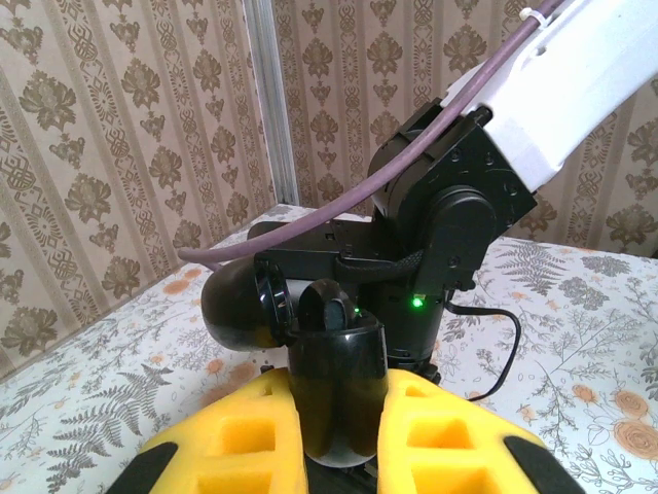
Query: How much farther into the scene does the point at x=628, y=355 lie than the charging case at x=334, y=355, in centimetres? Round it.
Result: 36 cm
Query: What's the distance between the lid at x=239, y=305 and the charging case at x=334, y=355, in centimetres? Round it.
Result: 2 cm
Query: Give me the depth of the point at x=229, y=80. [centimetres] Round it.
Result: 77 cm
